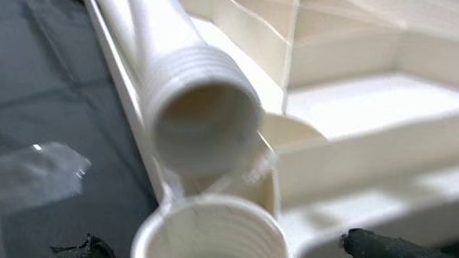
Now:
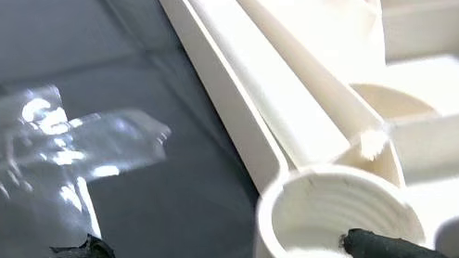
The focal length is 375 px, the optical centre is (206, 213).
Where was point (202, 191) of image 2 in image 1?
[113, 223]
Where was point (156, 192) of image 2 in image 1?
[68, 226]
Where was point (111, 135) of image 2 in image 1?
[31, 170]
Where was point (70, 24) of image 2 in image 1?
[6, 59]
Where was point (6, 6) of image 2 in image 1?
out of view
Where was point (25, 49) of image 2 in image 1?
out of view
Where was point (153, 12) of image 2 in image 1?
[89, 46]
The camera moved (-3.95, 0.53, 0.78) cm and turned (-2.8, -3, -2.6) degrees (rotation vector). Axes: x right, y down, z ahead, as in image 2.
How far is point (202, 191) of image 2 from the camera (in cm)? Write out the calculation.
Match in image 1: (113, 223)
Lens distortion: small
With the camera's turn undone = (113, 223) rotated by (2.8, 3, 2.6) degrees = (134, 201)
Parallax in x = 134 − 202 = -68 px
Pixels from centre = 134 − 206 = -72 px
Depth = (focal length × move right − pixels from centre × move ahead) / parallax = (375 × (-3.95) − (-72) × 0.78) / (-68) = (-1481.25 − (-56.16)) / (-68) = -1425.09 / (-68) = 21.0 cm
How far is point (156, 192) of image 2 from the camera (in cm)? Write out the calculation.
Match in image 1: (68, 226)
Lens distortion: small
With the camera's turn undone = (68, 226) rotated by (2.8, 3, 2.6) degrees = (90, 202)
Parallax in x = 90 − 156 = -66 px
Pixels from centre = 90 − 206 = -116 px
Depth = (focal length × move right − pixels from centre × move ahead) / parallax = (375 × (-3.95) − (-116) × 0.78) / (-66) = (-1481.25 − (-90.48)) / (-66) = -1390.77 / (-66) = 21.1 cm
